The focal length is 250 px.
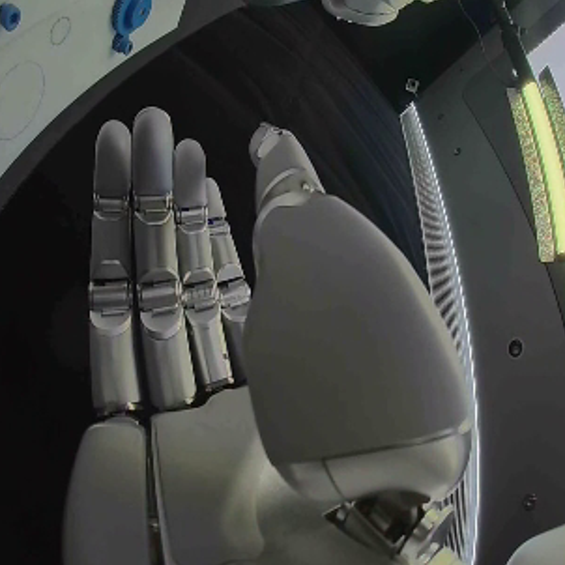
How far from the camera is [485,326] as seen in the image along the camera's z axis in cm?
111.6

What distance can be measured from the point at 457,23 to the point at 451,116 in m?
1.04

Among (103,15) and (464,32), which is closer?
(103,15)

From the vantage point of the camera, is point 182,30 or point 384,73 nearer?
point 182,30

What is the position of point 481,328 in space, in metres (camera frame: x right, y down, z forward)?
(1.079, 0.237, 1.131)

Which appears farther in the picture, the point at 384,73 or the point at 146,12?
the point at 384,73

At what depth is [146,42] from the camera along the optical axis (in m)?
0.27

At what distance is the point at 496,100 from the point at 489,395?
1826 mm

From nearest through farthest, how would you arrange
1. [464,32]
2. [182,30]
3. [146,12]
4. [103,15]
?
[103,15] → [146,12] → [182,30] → [464,32]

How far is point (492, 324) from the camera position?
1.08 m

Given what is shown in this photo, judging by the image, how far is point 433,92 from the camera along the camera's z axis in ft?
7.17

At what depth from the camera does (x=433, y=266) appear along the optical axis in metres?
1.55

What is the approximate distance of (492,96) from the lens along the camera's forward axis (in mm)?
1426

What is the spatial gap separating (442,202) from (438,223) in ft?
0.54

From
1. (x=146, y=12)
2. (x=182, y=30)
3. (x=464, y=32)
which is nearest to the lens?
(x=146, y=12)

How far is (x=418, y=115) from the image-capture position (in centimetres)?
230.0

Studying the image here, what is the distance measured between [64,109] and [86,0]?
129 millimetres

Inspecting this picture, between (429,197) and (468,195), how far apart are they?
357 mm

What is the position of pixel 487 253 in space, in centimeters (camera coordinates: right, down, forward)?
(123.8, -9.6, 123.2)

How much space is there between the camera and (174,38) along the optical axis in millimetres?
367

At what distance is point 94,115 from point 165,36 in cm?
18.5

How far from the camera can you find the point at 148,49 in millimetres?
314

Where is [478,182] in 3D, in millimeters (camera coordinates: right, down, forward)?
(1404, -520, 1420)
